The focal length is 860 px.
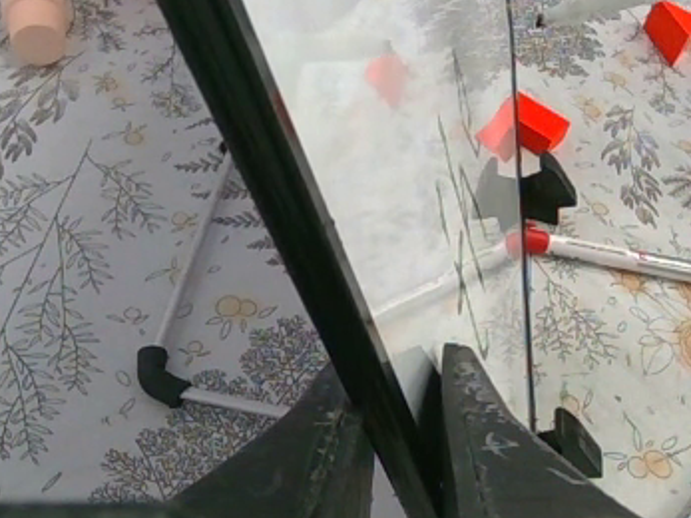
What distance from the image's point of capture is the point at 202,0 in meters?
0.072

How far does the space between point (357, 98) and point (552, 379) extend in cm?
27.1

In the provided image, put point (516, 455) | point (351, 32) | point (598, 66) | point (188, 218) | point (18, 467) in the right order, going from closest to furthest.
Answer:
1. point (516, 455)
2. point (351, 32)
3. point (18, 467)
4. point (188, 218)
5. point (598, 66)

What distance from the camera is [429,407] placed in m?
0.128

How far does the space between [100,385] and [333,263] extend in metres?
0.244

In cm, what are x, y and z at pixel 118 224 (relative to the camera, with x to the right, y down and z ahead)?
(-9.6, -1.5, 37.3)

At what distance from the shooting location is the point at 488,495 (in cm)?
8.1

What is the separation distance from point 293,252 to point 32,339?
0.260m

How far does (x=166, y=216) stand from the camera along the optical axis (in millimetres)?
381

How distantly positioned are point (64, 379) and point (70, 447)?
0.028 m

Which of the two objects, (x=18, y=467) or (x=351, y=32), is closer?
(x=351, y=32)

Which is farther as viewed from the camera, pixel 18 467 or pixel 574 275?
pixel 574 275

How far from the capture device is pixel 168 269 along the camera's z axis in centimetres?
36.1

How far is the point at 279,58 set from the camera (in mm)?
85

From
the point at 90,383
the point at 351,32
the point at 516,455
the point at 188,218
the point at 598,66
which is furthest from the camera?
the point at 598,66

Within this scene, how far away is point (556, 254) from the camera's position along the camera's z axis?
0.408m

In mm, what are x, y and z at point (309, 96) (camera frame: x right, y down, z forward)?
(-4, -18, 93)

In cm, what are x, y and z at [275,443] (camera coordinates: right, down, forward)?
(-0.8, 2.1, 9.8)

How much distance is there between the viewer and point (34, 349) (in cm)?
32.3

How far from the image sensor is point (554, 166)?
1.359ft

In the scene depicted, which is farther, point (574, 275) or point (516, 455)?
point (574, 275)

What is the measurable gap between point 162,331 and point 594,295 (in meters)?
0.198

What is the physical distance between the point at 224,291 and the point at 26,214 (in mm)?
89
